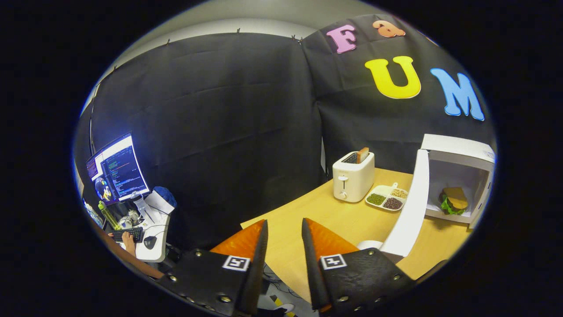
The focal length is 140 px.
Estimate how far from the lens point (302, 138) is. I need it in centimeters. 90.1 cm
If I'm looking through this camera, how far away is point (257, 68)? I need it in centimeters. 67.0 cm
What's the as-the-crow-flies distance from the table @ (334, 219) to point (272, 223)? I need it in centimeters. 21.3 cm
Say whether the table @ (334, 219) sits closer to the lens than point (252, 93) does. Yes
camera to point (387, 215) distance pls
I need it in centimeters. 34.6 cm
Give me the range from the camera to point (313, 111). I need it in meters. 0.915 m
